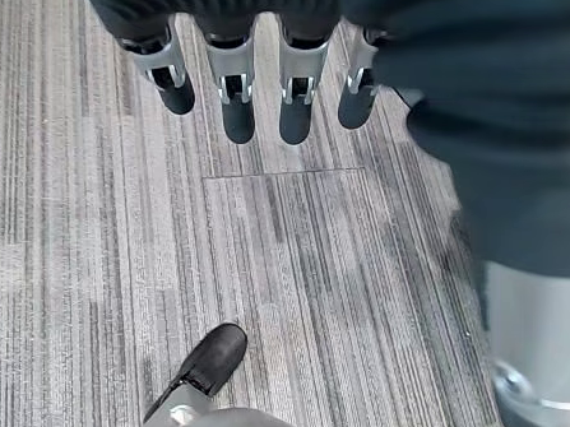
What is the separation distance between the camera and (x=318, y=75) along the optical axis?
0.500 ft

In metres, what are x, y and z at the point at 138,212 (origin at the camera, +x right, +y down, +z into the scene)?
(-0.219, -0.002, 0.594)

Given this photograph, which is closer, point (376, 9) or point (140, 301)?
point (376, 9)

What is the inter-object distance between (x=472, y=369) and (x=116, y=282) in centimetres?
55.0

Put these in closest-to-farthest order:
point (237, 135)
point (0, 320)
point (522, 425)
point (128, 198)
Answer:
point (522, 425), point (237, 135), point (0, 320), point (128, 198)

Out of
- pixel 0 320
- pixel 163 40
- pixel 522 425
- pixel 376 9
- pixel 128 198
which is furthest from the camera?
pixel 128 198

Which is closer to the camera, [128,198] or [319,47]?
[319,47]

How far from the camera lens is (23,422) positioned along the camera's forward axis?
472mm

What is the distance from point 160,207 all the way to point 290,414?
0.355 meters

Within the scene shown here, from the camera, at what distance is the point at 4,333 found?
0.498 meters

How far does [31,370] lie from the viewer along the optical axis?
1.614 ft

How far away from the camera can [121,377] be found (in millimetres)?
513

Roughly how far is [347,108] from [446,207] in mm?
611

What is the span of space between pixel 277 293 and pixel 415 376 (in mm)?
241

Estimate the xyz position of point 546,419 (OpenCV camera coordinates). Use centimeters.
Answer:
(5.3, 4.2, 8.1)

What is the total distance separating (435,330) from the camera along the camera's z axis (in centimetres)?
62.9

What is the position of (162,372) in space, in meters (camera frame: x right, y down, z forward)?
(-0.164, 0.215, 0.527)

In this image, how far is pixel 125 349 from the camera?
0.525m

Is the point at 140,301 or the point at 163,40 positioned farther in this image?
the point at 140,301

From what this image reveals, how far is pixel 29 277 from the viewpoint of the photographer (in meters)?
0.528

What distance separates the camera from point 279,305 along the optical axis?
0.591 meters

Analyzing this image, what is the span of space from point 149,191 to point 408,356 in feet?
1.536

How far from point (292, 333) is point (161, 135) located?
1.228 feet
